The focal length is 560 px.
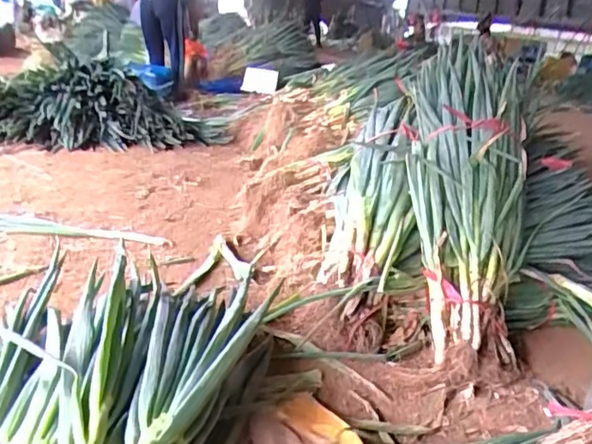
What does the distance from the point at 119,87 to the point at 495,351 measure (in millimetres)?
2135

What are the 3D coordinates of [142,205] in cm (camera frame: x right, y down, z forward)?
(-56.6, -6.2, 206.9)

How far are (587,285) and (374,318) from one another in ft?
2.009

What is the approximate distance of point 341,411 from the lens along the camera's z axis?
114.3 cm

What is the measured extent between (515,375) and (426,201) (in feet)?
1.515

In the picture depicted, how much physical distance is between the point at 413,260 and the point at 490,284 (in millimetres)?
215

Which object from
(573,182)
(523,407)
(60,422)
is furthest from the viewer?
(573,182)

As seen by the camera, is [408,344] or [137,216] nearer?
[408,344]

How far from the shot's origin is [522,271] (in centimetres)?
145.6

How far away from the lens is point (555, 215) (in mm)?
1496

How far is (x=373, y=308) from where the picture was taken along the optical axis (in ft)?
4.478

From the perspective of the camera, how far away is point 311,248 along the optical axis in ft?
5.213

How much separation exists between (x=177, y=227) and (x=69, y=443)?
1126 millimetres

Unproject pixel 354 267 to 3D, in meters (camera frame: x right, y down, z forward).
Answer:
(0.147, 0.113, 1.400)

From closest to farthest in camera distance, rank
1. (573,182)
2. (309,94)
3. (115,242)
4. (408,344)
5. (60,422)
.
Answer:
(60,422), (408,344), (573,182), (115,242), (309,94)

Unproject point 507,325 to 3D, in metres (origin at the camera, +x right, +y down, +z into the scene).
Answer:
(0.528, 0.258, 1.397)

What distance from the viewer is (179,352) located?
1032 mm

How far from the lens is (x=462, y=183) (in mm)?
1390

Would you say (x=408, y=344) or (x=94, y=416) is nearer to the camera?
(x=94, y=416)

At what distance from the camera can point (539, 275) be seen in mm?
1459

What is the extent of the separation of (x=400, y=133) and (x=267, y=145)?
106.6 centimetres

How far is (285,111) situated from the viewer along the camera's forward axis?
2460mm

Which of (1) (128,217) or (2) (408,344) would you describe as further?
(1) (128,217)
